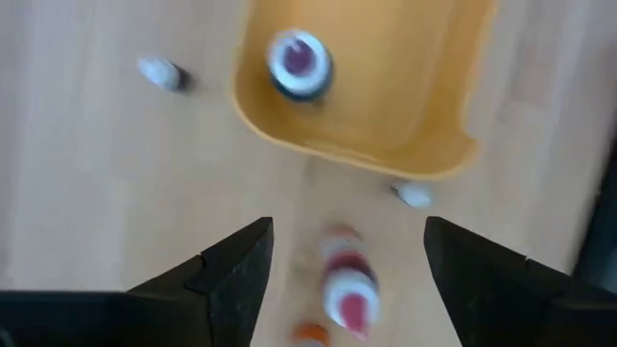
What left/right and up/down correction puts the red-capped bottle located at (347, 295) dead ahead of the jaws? Right 0.009 m and down 0.060 m.
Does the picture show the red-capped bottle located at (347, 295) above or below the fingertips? Below.
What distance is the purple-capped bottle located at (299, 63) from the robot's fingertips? Approx. 0.085 m.
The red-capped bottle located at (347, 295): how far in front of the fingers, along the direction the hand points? Approx. 0.037 m.
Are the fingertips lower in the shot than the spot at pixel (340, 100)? Yes.
